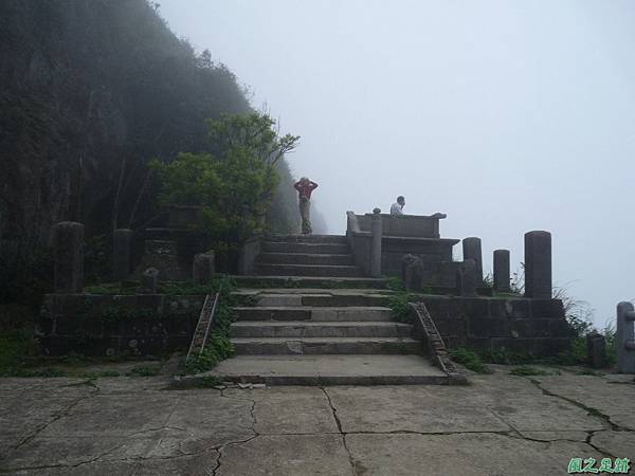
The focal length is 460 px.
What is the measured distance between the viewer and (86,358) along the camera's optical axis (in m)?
6.58

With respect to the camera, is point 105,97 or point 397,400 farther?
point 105,97

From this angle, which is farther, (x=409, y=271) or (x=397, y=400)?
(x=409, y=271)

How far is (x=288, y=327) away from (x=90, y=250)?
7.71 metres

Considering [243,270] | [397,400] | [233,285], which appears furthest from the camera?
[243,270]

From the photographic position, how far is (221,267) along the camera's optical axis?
9664 millimetres

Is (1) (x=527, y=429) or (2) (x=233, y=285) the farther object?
(2) (x=233, y=285)

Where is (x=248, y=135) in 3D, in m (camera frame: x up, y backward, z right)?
(2.46, -10.96, -1.67)

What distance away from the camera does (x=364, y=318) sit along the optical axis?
7.06 m

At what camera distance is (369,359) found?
6.02 m

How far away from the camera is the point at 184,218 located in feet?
36.1

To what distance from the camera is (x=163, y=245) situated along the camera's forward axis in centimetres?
927

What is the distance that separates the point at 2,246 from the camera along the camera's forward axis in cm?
982

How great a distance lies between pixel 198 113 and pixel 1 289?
9.53m

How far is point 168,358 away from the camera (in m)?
6.66

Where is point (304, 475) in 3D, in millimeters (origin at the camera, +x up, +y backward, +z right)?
(-1536, -2943, -86)

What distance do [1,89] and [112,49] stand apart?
6080 millimetres

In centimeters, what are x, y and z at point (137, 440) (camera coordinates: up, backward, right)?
(-155, -347, -138)

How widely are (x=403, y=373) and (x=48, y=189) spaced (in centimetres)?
1095

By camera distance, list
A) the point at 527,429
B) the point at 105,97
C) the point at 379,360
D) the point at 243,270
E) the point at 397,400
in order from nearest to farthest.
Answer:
the point at 527,429, the point at 397,400, the point at 379,360, the point at 243,270, the point at 105,97

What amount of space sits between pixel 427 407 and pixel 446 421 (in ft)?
1.28

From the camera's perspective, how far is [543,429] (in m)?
3.84

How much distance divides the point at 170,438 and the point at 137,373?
8.20 feet
